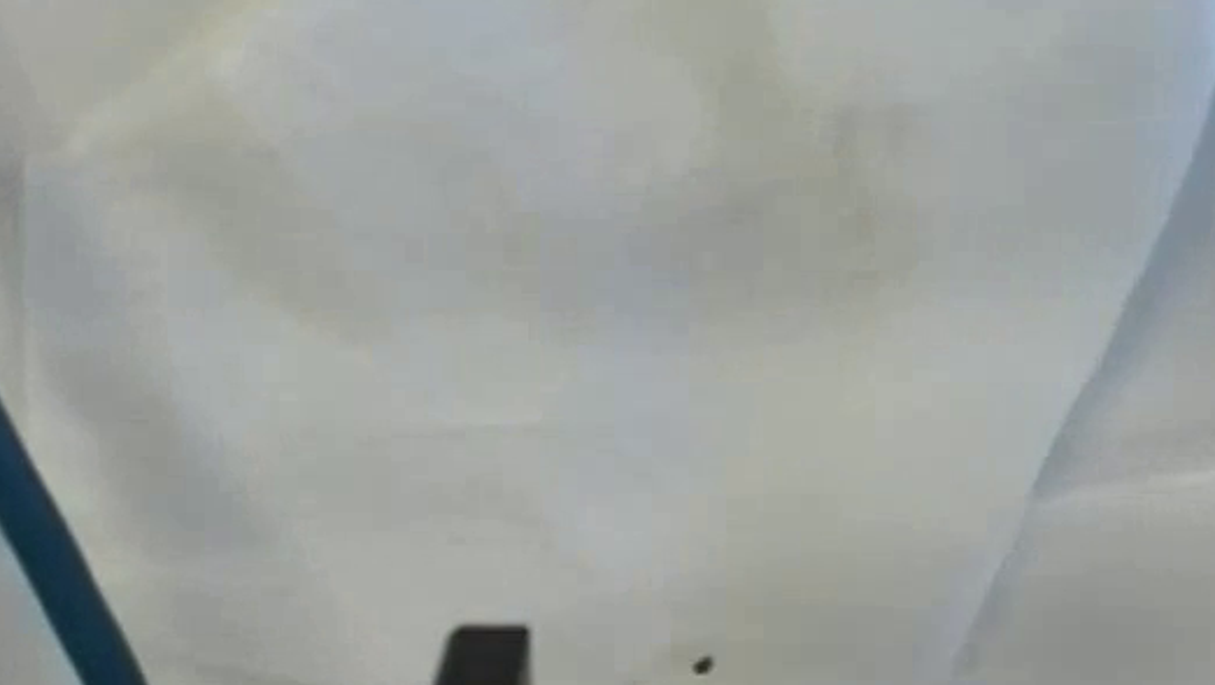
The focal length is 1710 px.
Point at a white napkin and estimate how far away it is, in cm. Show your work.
Position in the image: (585, 264)
Opposite edges: (193, 50), (1087, 376)
Apparent span = √((1087 − 193)² + (376 − 50)²) = 952 px
Physical span ≈ 13.8 cm
Distance from the camera = focal length × physical span / apparent span = 1710 × 13.8 / 952 = 24.8 cm
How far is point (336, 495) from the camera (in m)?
0.284
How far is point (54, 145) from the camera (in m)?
0.245
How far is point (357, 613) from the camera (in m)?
0.300
